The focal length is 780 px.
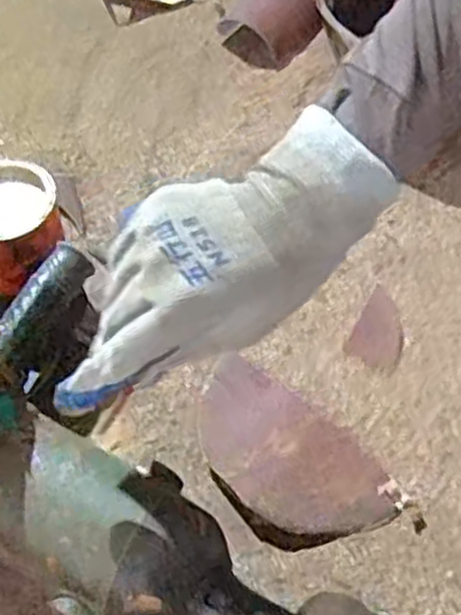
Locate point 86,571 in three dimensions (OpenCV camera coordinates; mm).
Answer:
(-77, 141, 405)

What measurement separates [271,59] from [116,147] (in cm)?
17.2

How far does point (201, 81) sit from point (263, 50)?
6.8cm

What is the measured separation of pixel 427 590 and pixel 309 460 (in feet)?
0.334

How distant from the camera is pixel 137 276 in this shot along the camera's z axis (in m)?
0.364

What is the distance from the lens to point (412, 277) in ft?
1.967

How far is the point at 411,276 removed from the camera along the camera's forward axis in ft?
1.972

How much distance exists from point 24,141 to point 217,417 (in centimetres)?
31.3

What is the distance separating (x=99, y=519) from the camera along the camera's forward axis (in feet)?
1.327

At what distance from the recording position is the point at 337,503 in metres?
0.497

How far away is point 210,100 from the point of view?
70.9 cm

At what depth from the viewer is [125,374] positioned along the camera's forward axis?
0.360 m

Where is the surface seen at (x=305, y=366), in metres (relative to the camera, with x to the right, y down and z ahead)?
(0.051, 0.042, 0.559)

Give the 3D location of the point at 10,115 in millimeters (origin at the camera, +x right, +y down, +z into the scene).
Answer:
(-200, -173, 695)

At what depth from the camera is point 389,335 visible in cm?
57.7

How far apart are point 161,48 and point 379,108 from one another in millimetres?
429

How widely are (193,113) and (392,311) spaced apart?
0.257 m

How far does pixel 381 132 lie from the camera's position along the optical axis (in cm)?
36.1
